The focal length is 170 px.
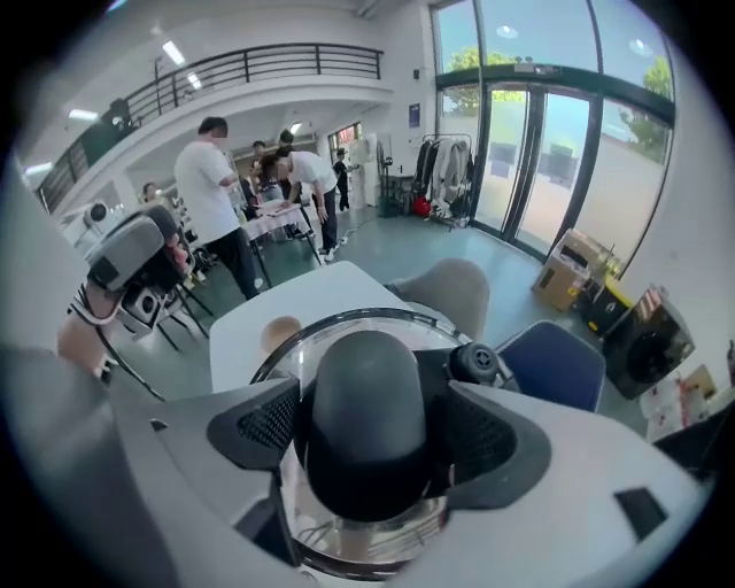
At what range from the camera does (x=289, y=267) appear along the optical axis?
2.458m

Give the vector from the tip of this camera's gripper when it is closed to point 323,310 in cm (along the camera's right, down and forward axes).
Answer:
(-16.4, -0.8, 50.3)

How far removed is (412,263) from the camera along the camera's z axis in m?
2.407

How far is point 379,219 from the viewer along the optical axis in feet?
12.194

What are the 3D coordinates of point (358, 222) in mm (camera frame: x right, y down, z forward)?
(-274, -1711, 3712)

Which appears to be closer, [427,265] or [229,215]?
[229,215]

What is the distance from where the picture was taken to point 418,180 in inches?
131.32

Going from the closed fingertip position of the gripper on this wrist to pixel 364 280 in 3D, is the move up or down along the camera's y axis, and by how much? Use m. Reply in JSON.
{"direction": "up", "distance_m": 0.126}

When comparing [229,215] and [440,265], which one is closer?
[440,265]

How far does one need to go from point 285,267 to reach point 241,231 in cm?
111.5

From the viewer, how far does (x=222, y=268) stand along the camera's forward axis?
268.2 cm

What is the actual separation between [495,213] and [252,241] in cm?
392.7

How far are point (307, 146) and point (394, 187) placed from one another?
189.04 inches

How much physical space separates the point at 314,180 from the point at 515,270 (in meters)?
2.945

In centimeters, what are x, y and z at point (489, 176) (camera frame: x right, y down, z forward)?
(214.7, -221.1, 239.8)

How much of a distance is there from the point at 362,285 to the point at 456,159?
310.0 cm

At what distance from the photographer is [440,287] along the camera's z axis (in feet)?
2.700

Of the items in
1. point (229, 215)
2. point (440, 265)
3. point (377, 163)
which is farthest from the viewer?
point (377, 163)

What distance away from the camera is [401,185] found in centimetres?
380.5

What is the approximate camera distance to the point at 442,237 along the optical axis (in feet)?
9.701

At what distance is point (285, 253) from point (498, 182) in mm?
3973

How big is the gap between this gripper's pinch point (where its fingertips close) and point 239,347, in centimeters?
60.6

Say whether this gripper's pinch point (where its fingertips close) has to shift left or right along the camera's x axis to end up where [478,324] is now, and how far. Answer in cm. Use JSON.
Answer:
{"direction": "right", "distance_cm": 45.5}

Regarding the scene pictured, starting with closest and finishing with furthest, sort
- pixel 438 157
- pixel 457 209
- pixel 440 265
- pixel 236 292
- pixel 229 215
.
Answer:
pixel 440 265, pixel 229 215, pixel 236 292, pixel 438 157, pixel 457 209

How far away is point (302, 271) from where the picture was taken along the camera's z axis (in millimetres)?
2336

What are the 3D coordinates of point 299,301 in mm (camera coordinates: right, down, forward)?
(-283, 13, 655)
